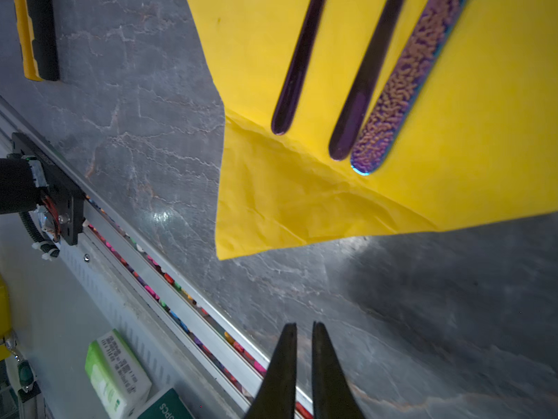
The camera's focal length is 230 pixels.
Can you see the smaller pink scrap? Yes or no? no
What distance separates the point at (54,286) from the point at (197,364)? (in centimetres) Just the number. 32.1
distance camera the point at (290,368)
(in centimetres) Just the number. 7.0
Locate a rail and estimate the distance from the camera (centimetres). (167,276), 22.3 centimetres
